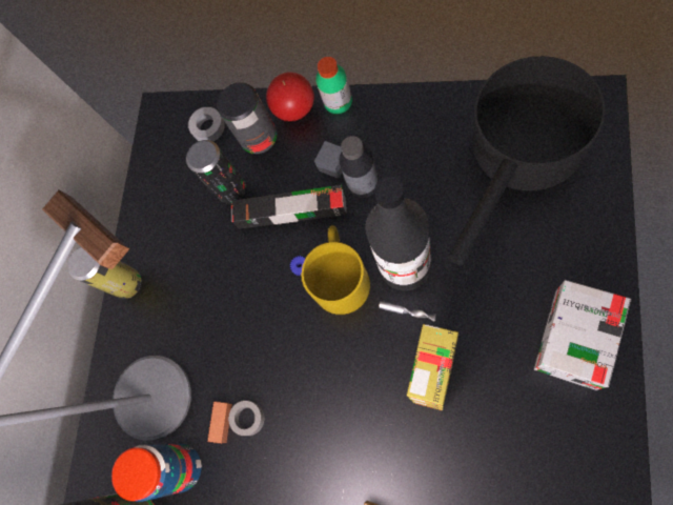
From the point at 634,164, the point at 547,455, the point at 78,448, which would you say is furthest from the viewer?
the point at 634,164

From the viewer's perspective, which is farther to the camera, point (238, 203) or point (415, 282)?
point (238, 203)

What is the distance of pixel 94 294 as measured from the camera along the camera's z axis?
1197 millimetres

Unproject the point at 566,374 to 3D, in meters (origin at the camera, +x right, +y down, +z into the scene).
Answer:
(0.292, 0.155, 0.767)

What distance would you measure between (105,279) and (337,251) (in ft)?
1.146

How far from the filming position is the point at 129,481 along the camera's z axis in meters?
0.726

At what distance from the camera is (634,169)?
1.768m

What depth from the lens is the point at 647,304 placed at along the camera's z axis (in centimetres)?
165.6

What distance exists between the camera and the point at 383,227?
680 millimetres

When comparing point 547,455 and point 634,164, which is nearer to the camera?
point 547,455

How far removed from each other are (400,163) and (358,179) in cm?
10.9

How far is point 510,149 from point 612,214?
0.565 ft

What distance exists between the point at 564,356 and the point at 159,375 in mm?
579

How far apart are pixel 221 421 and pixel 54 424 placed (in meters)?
0.437

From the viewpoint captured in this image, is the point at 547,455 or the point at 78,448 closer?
the point at 547,455

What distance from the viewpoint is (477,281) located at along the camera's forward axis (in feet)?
2.863

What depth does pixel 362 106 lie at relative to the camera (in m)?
0.988

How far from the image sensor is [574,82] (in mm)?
869

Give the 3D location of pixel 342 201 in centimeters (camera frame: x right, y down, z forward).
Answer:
(0.9, -7.8, 90.5)

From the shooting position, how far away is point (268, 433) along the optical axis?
33.81 inches

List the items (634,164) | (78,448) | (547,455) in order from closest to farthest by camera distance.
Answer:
(547,455)
(78,448)
(634,164)

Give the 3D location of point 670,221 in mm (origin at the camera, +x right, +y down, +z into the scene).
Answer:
(937, -87, 1709)

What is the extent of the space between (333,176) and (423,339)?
36.8cm
